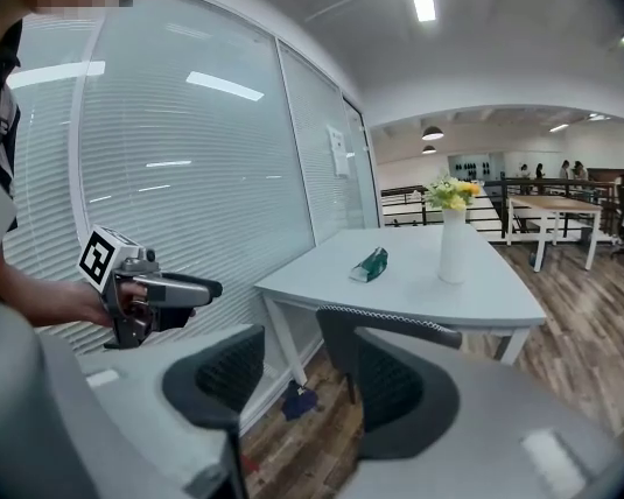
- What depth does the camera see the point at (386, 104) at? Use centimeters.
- I'd estimate 228.6 cm.
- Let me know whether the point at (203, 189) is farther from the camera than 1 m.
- nope
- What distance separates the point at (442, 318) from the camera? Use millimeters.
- Its depth is about 380 mm.
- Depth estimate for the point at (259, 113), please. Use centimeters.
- Roughly 80.0 cm from the viewpoint.
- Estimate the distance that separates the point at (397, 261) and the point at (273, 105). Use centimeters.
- About 112.6 cm apart.
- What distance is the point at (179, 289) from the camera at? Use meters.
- 0.176 m from the camera.
